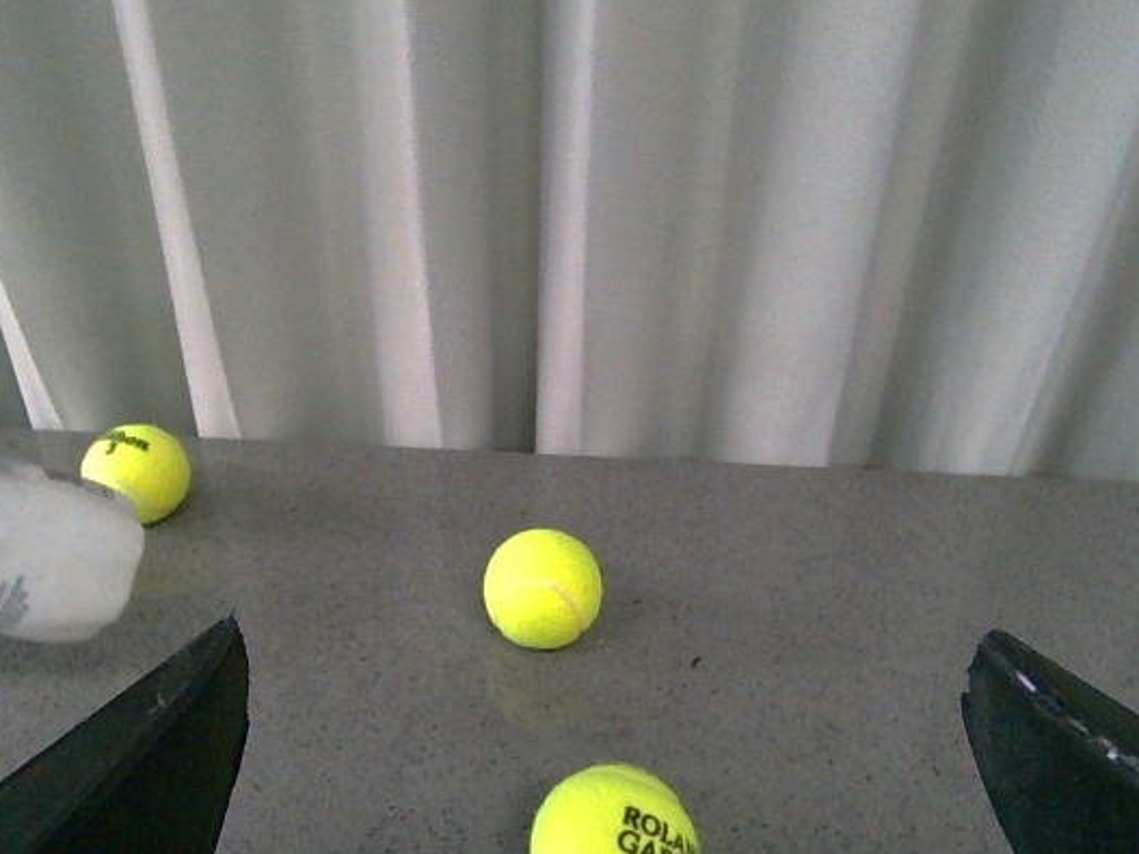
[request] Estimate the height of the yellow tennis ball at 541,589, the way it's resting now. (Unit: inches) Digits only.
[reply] 2.5
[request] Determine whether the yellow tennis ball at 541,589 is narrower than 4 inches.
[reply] Yes.
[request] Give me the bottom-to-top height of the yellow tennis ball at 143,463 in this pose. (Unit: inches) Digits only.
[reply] 2.7
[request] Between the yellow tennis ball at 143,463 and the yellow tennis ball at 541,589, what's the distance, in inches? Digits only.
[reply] 11.5
